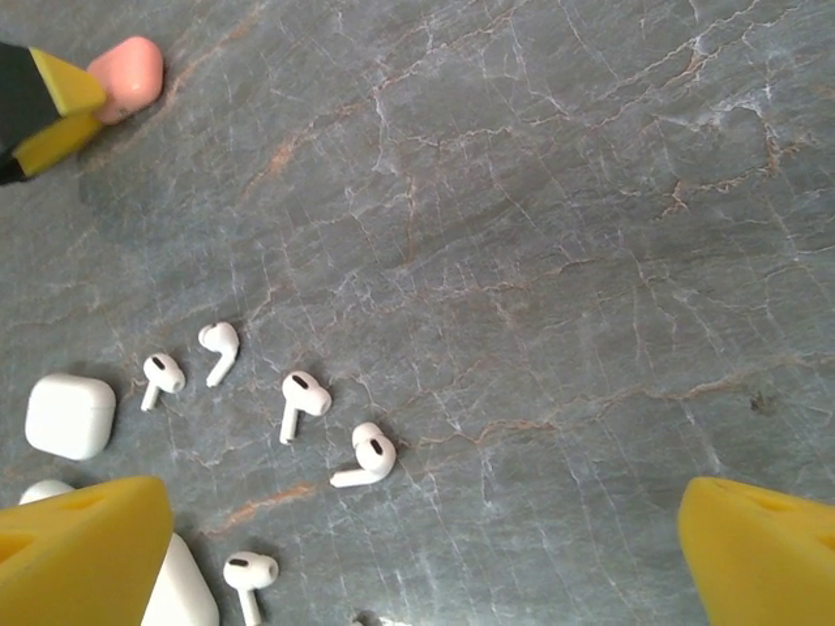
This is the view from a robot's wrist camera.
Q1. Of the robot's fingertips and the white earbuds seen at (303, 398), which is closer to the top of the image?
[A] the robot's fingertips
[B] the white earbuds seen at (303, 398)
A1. [B] the white earbuds seen at (303, 398)

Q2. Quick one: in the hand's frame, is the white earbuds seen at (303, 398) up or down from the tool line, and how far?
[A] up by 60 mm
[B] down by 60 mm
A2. [B] down by 60 mm

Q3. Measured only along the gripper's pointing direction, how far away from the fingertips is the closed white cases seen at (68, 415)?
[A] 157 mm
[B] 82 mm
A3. [A] 157 mm

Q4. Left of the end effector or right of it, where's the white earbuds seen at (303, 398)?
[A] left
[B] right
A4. [A] left

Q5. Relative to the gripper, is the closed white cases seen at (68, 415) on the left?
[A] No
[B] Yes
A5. [B] Yes

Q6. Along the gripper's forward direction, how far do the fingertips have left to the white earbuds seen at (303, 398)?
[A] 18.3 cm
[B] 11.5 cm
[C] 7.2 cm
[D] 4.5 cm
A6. [B] 11.5 cm

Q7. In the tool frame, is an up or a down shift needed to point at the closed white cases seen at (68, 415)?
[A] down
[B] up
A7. [A] down

